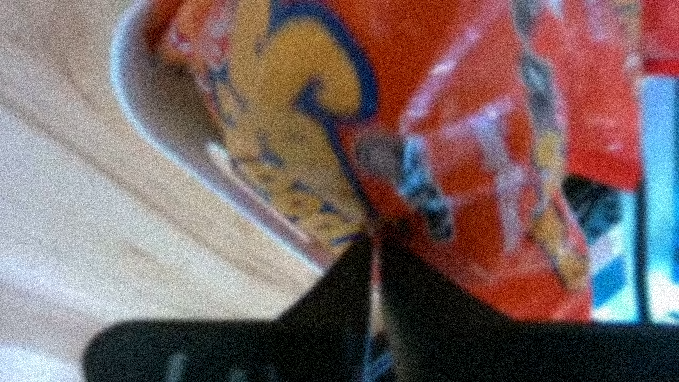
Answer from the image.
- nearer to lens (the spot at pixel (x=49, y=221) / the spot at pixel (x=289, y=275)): the spot at pixel (x=49, y=221)
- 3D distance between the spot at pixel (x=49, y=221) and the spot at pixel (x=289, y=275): 0.129 m
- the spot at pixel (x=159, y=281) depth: 0.196 m
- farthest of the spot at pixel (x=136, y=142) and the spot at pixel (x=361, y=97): the spot at pixel (x=136, y=142)
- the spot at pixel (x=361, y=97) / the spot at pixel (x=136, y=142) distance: 0.127 m
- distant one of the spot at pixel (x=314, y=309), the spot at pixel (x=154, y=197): the spot at pixel (x=154, y=197)
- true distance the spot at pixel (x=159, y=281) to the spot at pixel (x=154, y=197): 0.055 m
